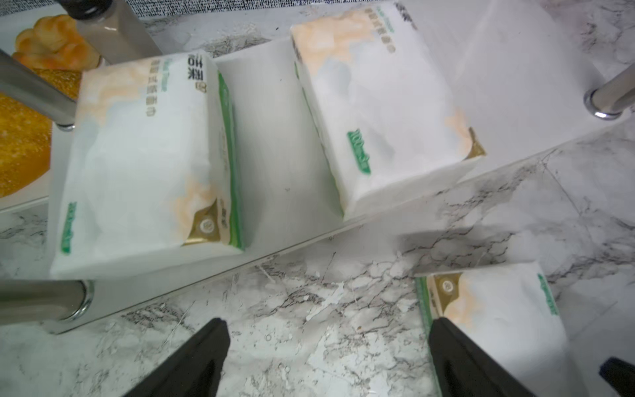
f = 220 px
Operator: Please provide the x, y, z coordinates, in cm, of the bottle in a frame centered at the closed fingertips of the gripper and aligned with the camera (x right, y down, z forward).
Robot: (-21.0, -21.1, 12.4)
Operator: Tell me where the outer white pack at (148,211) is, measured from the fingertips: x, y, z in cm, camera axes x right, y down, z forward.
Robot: (-9.4, -4.6, 2.4)
